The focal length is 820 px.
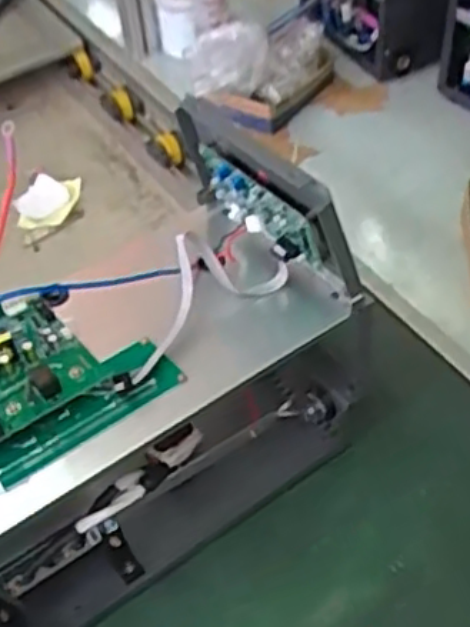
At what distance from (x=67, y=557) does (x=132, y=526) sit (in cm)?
6.2

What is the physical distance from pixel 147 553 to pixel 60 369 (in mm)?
200

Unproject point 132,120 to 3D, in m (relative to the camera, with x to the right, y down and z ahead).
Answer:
(-0.159, -0.292, 1.331)

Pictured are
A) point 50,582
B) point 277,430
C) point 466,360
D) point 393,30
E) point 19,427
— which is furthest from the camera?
point 393,30

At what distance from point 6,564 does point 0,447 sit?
100 millimetres

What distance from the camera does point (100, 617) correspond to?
69.1cm

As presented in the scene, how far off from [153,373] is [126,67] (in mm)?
888

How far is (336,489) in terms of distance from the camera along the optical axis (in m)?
0.76

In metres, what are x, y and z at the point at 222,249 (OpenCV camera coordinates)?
(-0.011, -0.054, 0.731)

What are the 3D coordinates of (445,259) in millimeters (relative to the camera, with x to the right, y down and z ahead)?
(256, -64, 1018)

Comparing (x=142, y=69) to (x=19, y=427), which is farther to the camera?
(x=142, y=69)

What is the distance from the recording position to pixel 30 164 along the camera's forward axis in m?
1.34

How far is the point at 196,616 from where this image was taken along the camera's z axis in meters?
0.68

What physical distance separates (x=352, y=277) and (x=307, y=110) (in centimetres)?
60.2

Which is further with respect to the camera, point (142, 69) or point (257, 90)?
point (142, 69)

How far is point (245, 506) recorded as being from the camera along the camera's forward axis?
75.1cm

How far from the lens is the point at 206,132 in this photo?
2.277 ft

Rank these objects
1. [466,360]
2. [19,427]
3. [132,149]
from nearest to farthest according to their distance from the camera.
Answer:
1. [19,427]
2. [466,360]
3. [132,149]

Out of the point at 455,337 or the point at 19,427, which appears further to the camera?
the point at 455,337

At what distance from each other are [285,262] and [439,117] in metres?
0.63

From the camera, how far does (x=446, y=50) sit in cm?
119.5

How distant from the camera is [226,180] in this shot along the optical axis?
0.69m

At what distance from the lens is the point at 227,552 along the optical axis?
2.389 ft
